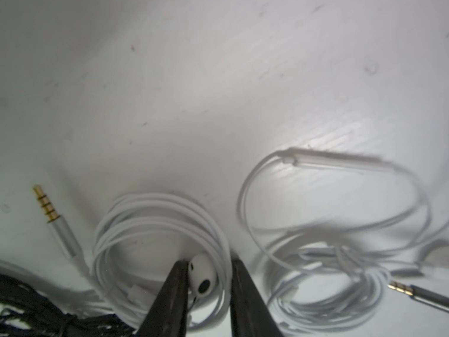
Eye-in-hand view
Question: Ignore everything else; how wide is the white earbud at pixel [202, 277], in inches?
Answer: 0.5 inches

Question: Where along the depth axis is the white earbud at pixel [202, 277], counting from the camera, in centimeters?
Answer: 8.5 centimeters

